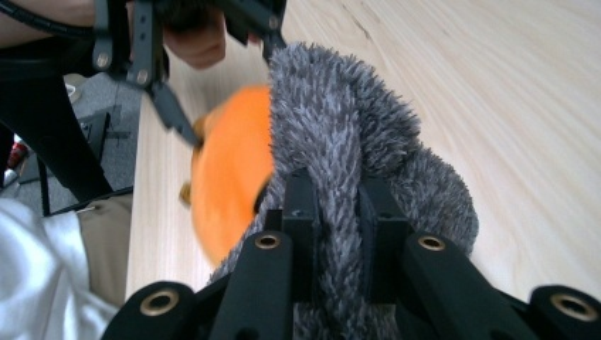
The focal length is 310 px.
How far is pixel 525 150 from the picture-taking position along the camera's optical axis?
0.24 meters

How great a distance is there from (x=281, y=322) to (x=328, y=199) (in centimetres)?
4.1

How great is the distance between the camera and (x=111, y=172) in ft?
3.84

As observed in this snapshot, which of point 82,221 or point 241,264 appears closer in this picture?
point 241,264

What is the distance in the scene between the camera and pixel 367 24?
0.37 meters

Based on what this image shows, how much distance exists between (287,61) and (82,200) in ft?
1.73

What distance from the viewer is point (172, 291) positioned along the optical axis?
5.8 cm

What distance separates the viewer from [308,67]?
0.11m

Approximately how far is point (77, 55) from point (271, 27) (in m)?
0.27

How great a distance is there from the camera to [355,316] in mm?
73

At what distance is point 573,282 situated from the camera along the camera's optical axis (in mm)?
179

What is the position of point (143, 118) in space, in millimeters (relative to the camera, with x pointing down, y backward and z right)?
(-52, -311, -158)

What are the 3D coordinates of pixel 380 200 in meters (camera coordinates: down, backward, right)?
(0.008, -0.077, 0.020)

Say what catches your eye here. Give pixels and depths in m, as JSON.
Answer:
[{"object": "orange ball", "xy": [231, 170], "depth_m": 0.138}, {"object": "cloth", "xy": [340, 163], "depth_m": 0.088}]

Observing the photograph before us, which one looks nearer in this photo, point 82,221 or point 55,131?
point 82,221

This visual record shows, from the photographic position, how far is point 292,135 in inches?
3.78

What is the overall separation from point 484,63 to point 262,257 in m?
0.34

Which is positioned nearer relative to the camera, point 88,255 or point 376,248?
point 376,248
